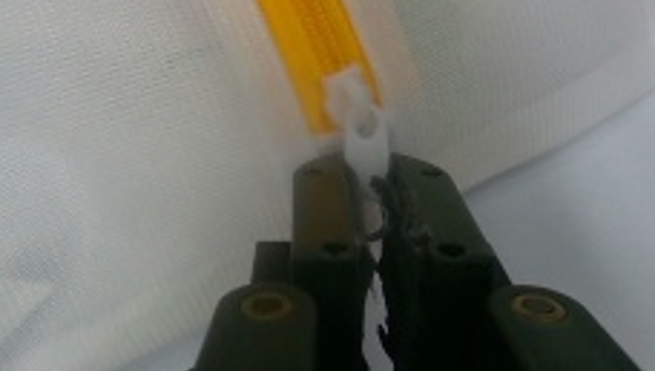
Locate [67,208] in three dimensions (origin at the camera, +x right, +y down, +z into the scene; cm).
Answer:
(-4.8, 0.4, 11.4)

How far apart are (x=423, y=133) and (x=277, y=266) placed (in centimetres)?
5.3

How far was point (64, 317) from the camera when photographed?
107 mm

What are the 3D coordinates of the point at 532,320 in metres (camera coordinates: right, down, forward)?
(0.023, 0.015, 0.070)

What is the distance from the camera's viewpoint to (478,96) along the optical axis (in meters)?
0.134

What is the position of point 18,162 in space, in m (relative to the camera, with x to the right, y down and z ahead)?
(-0.063, -0.005, 0.124)

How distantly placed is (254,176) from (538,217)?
0.224 ft

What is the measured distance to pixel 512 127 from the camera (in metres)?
0.142

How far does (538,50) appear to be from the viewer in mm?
143

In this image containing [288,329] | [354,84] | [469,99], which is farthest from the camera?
[469,99]

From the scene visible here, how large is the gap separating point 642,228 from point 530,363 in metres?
0.098

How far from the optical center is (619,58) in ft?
0.479

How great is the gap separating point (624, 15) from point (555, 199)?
4.6cm

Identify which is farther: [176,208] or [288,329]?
[176,208]

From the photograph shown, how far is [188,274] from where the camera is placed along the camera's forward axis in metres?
0.109

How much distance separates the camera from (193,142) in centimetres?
10.6

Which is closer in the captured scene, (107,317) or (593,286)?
(107,317)

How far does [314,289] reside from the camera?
0.253 feet

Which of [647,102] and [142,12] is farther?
[647,102]

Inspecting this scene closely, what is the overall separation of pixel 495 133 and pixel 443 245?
2.70 inches

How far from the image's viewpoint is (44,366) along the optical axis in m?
0.107

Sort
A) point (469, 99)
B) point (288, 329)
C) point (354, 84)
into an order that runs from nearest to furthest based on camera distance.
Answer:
point (288, 329)
point (354, 84)
point (469, 99)
